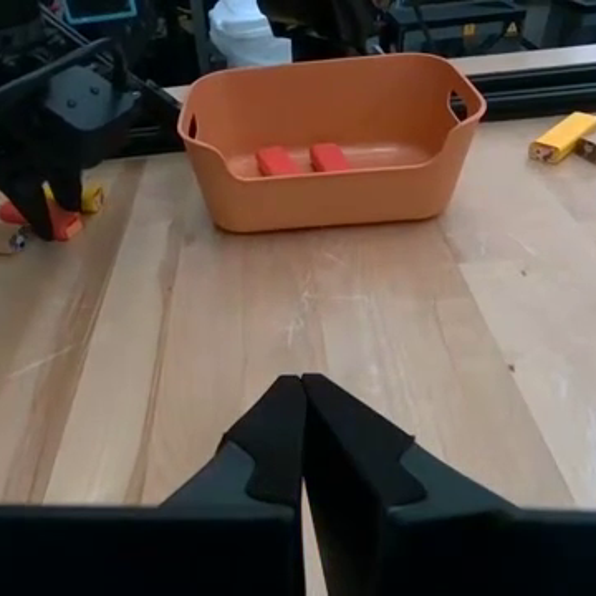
If the yellow block near <557, 143> started tipping sideways toward the red block near <325, 151>, which side of the yellow block near <557, 143>, left or right as the camera sees it, would need a brace?
(A) right
(B) left
B
Picture this frame reflected across its horizontal center line. On which side of the yellow block near <557, 143>, left or right, does the red block near <325, 151> land?
(A) right
(B) left
B
